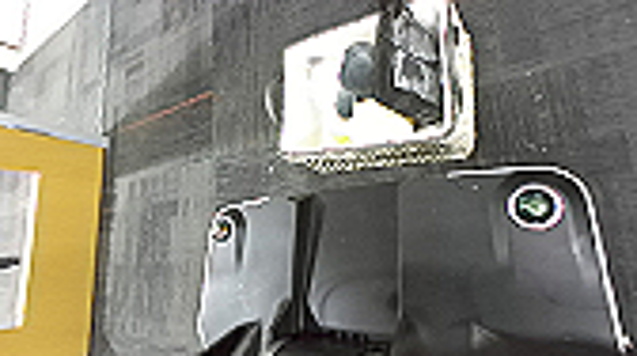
Which is farther from the spot the photo was taken from, pixel (32, 293) or pixel (563, 323)?
Pixel (32, 293)
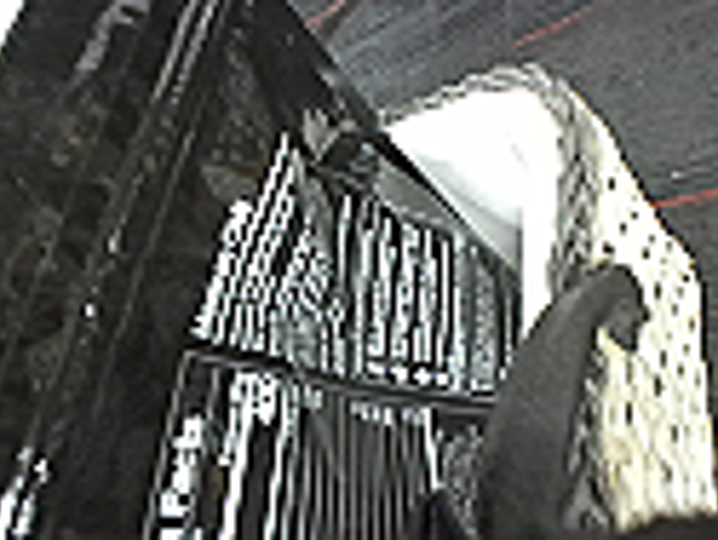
Which is farther from the spot the photo was taken from, pixel (445, 25) or pixel (697, 169)?
Pixel (445, 25)
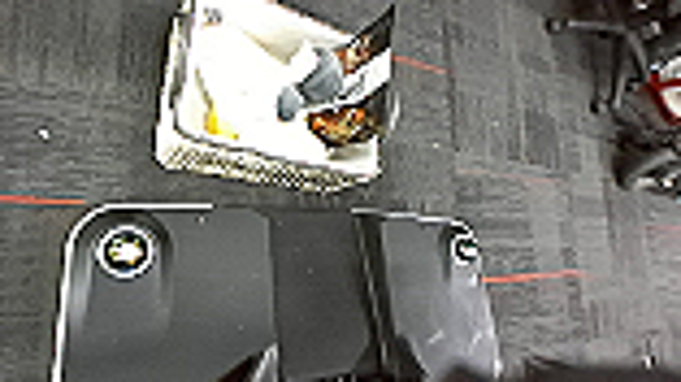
Which is farther from the spot the photo was taken from, pixel (561, 132) or pixel (440, 102)?
Pixel (561, 132)
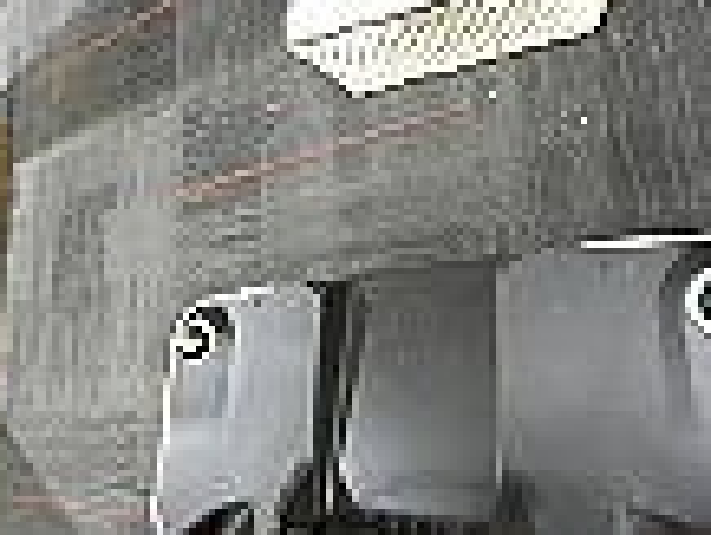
Which is farther from the spot the photo was taken from, pixel (479, 277) or pixel (512, 212)?
Pixel (512, 212)
